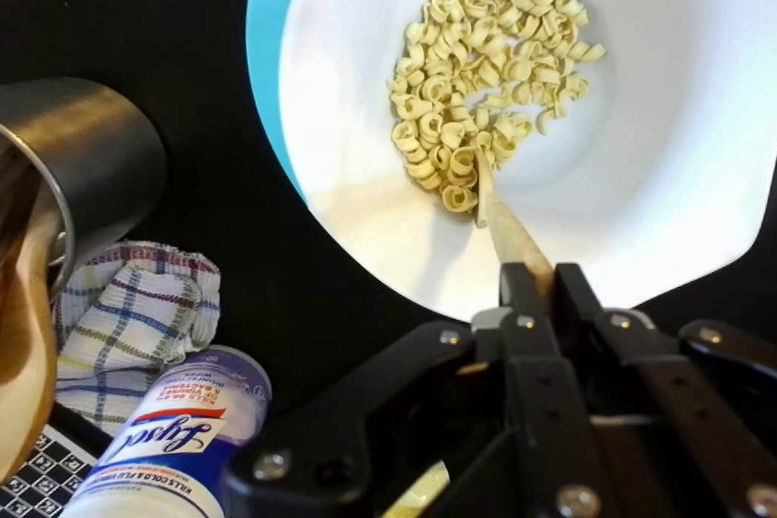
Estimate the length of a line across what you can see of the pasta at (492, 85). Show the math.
True size ≈ 12.6 cm
Edge pixels: (422, 16), (538, 131)
Apparent size = √((538 - 422)² + (131 - 16)²) = 163 px
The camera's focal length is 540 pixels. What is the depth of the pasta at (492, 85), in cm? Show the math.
Distance from the camera = focal length · true size / apparent size = 540 · 12.6 / 163 = 41.7 cm
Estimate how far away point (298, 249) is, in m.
0.50
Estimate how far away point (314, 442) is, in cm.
8.9
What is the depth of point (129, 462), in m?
0.39
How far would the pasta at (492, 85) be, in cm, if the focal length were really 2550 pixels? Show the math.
Distance from the camera = focal length · true size / apparent size = 2550 · 12.6 / 163 = 197.1 cm
